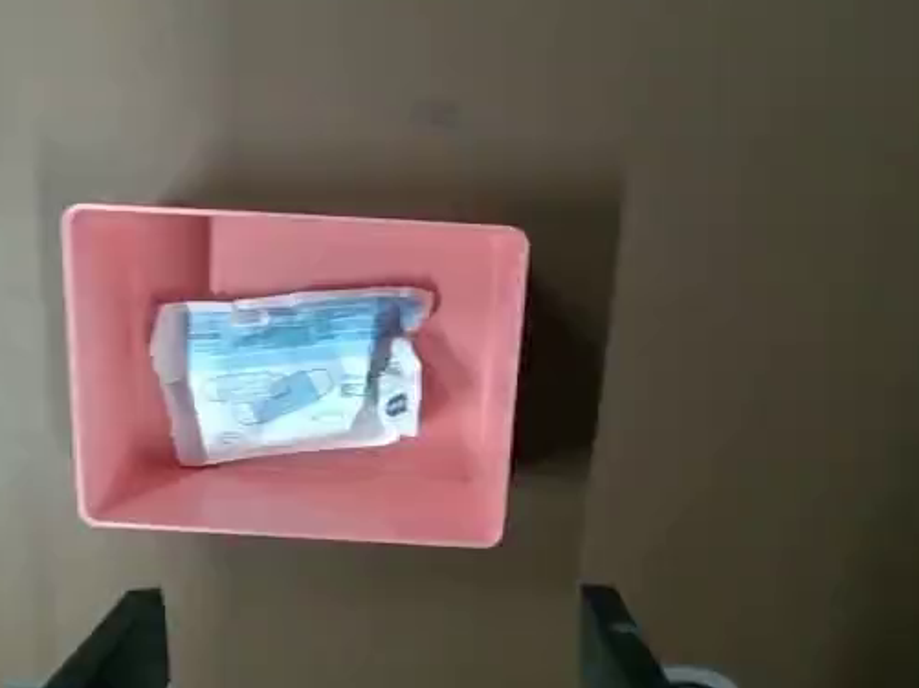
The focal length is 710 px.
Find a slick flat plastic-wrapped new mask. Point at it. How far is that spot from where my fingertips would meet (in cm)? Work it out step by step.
Where the fingertips would meet: pixel (378, 593), depth ≈ 15.6 cm
Slick flat plastic-wrapped new mask: pixel (298, 373), depth ≈ 50.7 cm
Forward = object depth − fingertip depth = 50.7 − 15.6 = 35.1 cm
Right of the fingertips ≈ -7.6 cm
Down from the fingertips ≈ -3.4 cm
Distance = √(forward² + right² + down²) = √(35.1² + (-7.6)² + (-3.4)²) = 36.1 cm
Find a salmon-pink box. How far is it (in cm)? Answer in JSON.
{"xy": [488, 377], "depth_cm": 52.8}
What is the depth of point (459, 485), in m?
0.540
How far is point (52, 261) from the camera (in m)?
0.511
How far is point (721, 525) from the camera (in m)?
0.552
